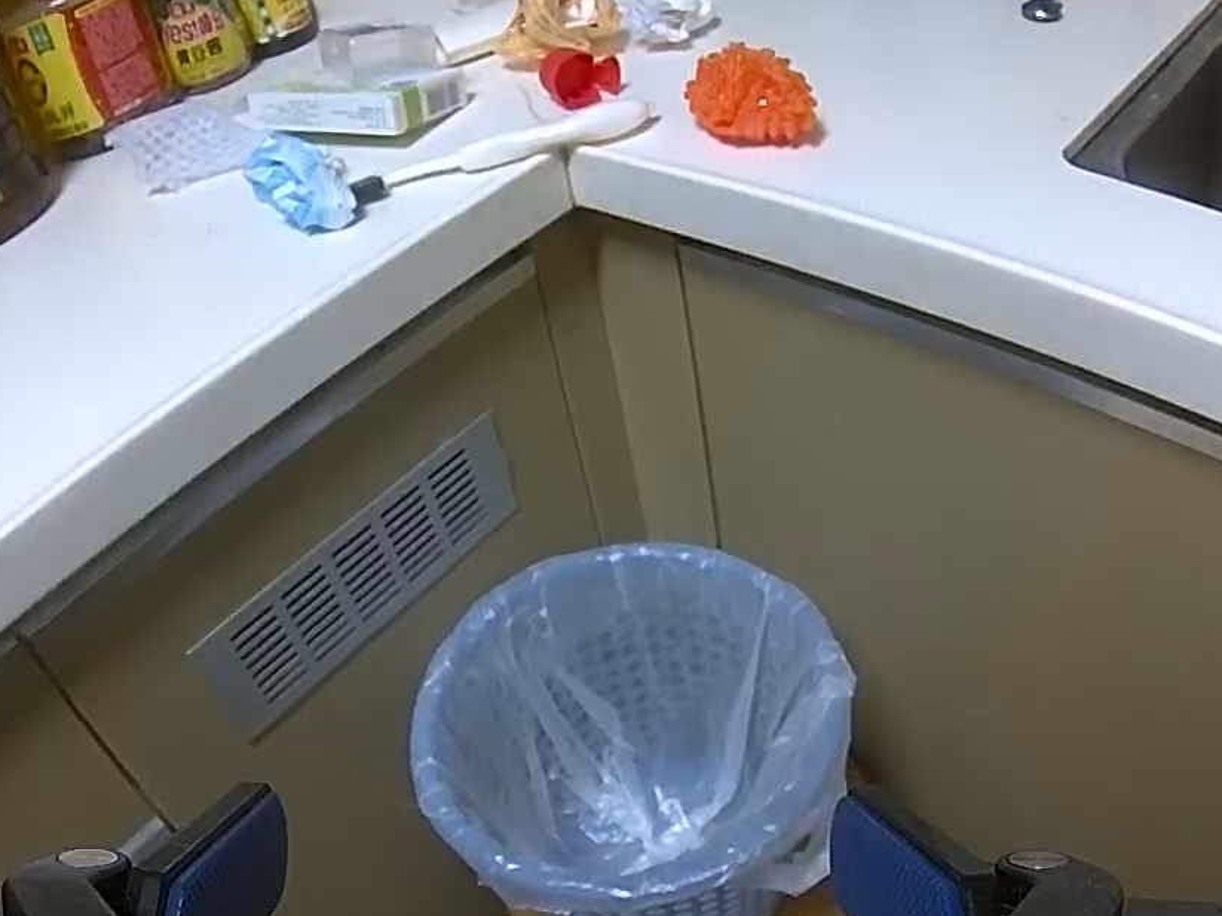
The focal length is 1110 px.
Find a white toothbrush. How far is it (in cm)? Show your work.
Location: (606, 123)
Edges: (354, 193), (651, 108)
Size in the image = √((651 - 354)² + (193 - 108)²) = 309 px
Physical size ≈ 16.7 cm
Distance = focal length × physical size / size in the image = 1110 × 16.7 / 309 = 60.0 cm
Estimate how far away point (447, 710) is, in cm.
64.8
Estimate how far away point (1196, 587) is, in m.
0.460
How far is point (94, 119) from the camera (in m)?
0.738
